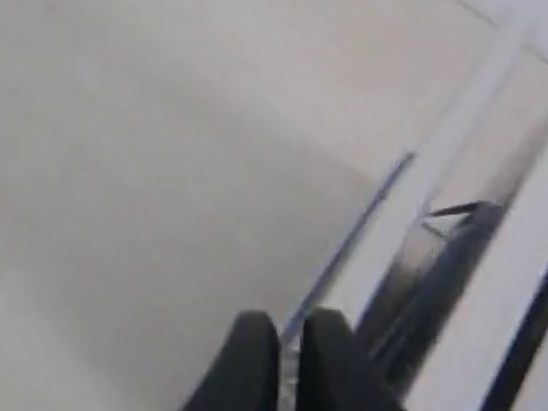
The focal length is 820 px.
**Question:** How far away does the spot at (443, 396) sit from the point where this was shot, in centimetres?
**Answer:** That's 21.4 cm.

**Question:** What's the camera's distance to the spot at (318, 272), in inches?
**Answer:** 17.5 in, roughly.

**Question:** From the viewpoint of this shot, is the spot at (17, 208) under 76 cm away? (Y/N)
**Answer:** Y

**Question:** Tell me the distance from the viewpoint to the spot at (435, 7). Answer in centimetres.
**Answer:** It's roughly 56.9 cm from the lens.

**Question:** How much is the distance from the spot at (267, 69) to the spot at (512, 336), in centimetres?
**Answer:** Estimated: 32.6 cm.

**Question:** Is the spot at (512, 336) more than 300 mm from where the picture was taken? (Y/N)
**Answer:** N

